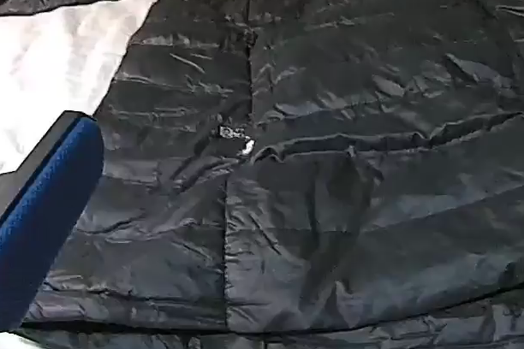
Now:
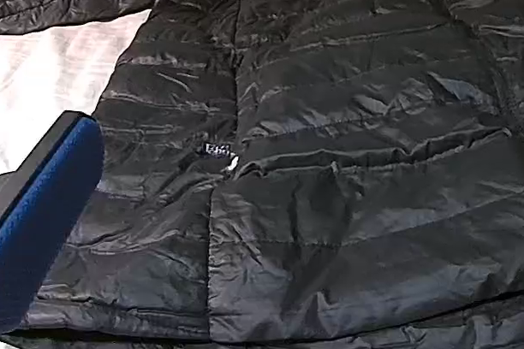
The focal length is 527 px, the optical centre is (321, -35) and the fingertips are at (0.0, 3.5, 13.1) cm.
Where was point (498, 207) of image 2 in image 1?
[518, 194]
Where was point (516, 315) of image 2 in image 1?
out of view
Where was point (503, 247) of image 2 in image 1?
[523, 236]
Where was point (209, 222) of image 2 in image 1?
[225, 209]
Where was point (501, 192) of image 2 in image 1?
[521, 178]
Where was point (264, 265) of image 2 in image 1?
[282, 254]
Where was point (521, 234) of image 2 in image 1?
out of view
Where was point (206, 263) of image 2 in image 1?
[223, 251]
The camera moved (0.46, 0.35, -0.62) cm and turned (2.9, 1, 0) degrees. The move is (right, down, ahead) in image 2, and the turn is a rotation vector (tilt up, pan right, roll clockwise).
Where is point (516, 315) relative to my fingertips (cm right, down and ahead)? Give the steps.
In image 1: out of view, so can't triangulate
Estimated depth ~ 16.2 cm
Right of the camera ~ 7.6 cm
Down from the camera ~ 13.7 cm
Offset = (right, down, depth) - fingertips = (7.6, 13.7, 16.2) - (0.0, 3.5, 13.1) = (7.6, 10.2, 3.1) cm
Between the fingers? no
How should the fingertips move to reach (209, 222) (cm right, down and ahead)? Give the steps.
In image 1: (225, 209)
Lens distortion: too large to triangulate
Estimated depth ~ 21.7 cm
Right of the camera ~ -5.1 cm
Down from the camera ~ 11.8 cm
Offset = (right, down, depth) - fingertips = (-5.1, 11.8, 21.7) - (0.0, 3.5, 13.1) = (-5.1, 8.3, 8.6) cm
Between the fingers? no
